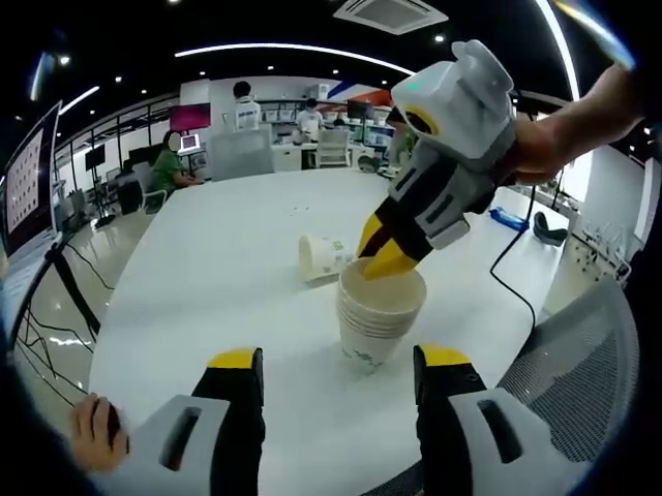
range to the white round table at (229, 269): 37 centimeters
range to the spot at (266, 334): 25 centimeters
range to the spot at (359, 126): 410 centimeters
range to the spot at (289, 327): 27 centimeters
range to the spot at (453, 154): 13 centimeters
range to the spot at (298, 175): 105 centimeters
